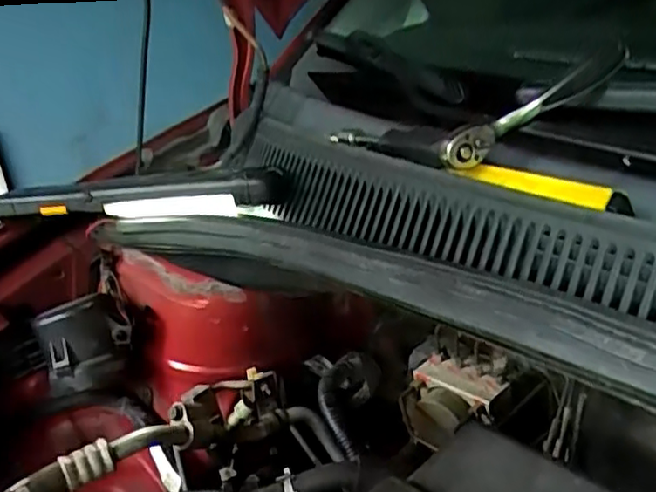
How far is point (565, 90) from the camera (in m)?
0.416
